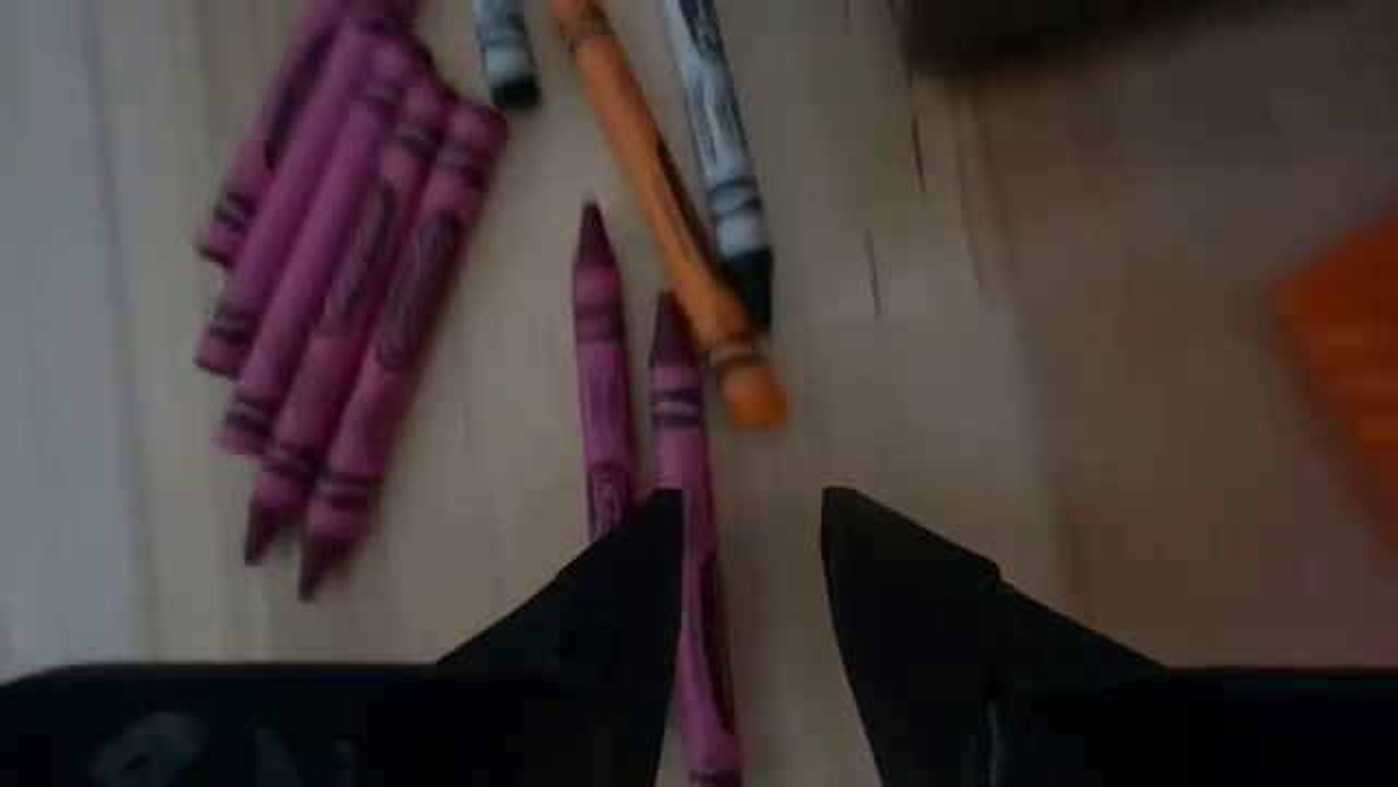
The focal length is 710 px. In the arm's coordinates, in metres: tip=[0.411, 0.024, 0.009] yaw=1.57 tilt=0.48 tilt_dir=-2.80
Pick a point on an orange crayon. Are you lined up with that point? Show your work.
Orange crayon: pixel (750, 385)
Spot straight below the gripper: (773, 519)
Gap right in the image ~ -0.003 m
Gap up in the image ~ 0.022 m
Image right, in the arm's axes = (cos(yaw), sin(yaw)) = (cos(1.57), sin(1.57)) = (0.001, 1.000)
Image up, in the arm's axes = (-sin(yaw), cos(yaw)) = (-1.000, 0.001)
Move = gap right * image right + gap up * image up = -0.003 * (0.001, 1.000) + 0.022 * (-1.000, 0.001) = (-0.022, -0.003) m
Goal = tip + move = (0.411, 0.024) + (-0.022, -0.003) = (0.389, 0.021) m
Length of the move = sqrt((-0.022)**2 + (-0.003)**2) = 0.022 m
Lined up (within 0.02 m)? 0.022 >= 0.02, so no
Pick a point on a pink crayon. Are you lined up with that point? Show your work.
Pink crayon: pixel (309, 418)
Spot straight below the gripper: (773, 519)
Gap right in the image ~ -0.081 m
Gap up in the image ~ 0.017 m
Image right, in the arm's axes = (cos(yaw), sin(yaw)) = (cos(1.57), sin(1.57)) = (0.001, 1.000)
Image up, in the arm's axes = (-sin(yaw), cos(yaw)) = (-1.000, 0.001)
Move = gap right * image right + gap up * image up = -0.081 * (0.001, 1.000) + 0.017 * (-1.000, 0.001) = (-0.017, -0.081) m
Goal = tip + move = (0.411, 0.024) + (-0.017, -0.081) = (0.394, -0.057) m
Length of the move = sqrt((-0.017)**2 + (-0.081)**2) = 0.083 m
Lined up (within 0.02 m)? 0.083 >= 0.02, so no
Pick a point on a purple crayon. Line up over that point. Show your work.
Purple crayon: pixel (464, 167)
Spot straight below the gripper: (773, 519)
Gap right in the image ~ -0.052 m
Gap up in the image ~ 0.060 m
Image right, in the arm's axes = (cos(yaw), sin(yaw)) = (cos(1.57), sin(1.57)) = (0.001, 1.000)
Image up, in the arm's axes = (-sin(yaw), cos(yaw)) = (-1.000, 0.001)
Move = gap right * image right + gap up * image up = -0.052 * (0.001, 1.000) + 0.060 * (-1.000, 0.001) = (-0.060, -0.052) m
Goal = tip + move = (0.411, 0.024) + (-0.060, -0.052) = (0.351, -0.028) m
Length of the move = sqrt((-0.060)**2 + (-0.052)**2) = 0.079 m
Already lined up (within 0.02 m)? 0.079 >= 0.02, so no
